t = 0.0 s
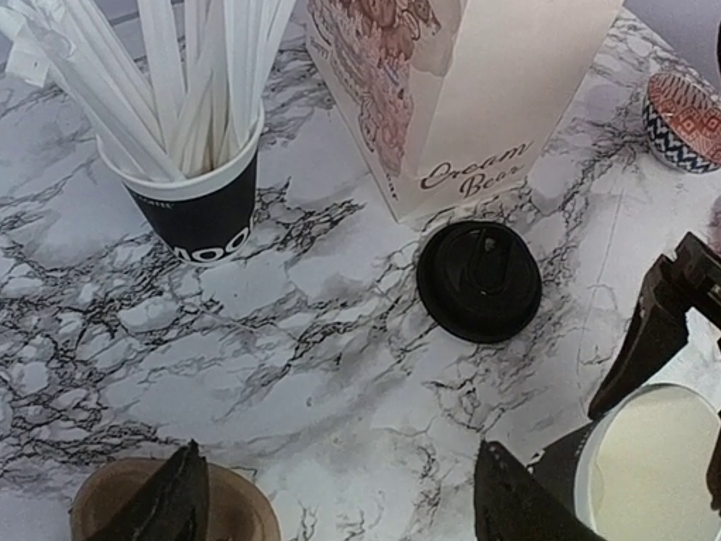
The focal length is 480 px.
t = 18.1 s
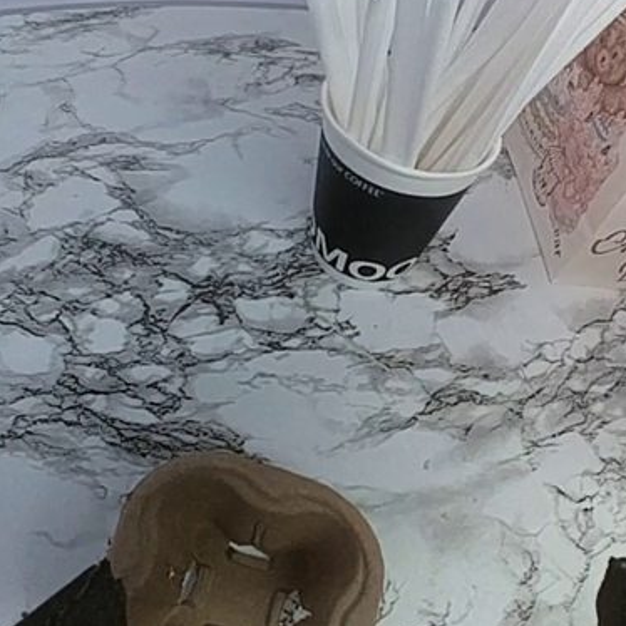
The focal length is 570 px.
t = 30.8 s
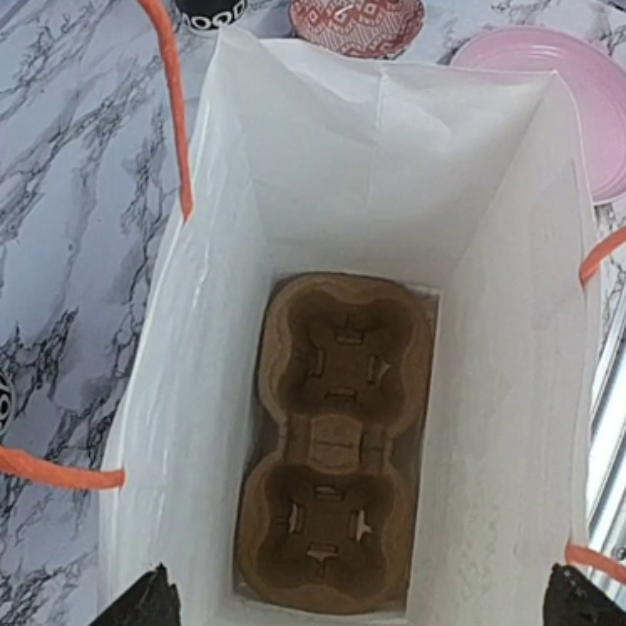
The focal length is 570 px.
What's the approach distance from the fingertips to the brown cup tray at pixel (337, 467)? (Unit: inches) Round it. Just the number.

8

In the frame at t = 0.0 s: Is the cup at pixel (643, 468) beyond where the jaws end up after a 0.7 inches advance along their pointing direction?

Yes

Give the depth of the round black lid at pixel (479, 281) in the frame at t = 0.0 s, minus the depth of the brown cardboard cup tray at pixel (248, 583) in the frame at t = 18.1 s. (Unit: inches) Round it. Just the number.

3

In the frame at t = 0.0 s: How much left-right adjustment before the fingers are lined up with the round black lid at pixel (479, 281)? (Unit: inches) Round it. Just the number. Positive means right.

+4

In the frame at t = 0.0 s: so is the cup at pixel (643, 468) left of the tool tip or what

No

